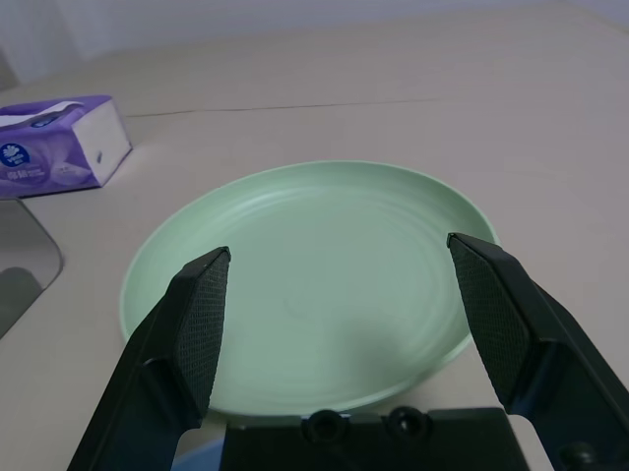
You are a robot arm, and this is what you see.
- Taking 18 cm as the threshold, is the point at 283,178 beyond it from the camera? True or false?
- true
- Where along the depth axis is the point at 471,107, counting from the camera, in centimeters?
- approx. 41.4 cm
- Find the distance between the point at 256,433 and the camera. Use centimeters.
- approx. 6.4 cm
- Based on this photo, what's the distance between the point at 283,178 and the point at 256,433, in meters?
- approx. 0.226 m
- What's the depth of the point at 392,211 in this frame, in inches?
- approx. 9.9 in
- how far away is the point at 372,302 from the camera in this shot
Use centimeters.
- approx. 19.4 cm
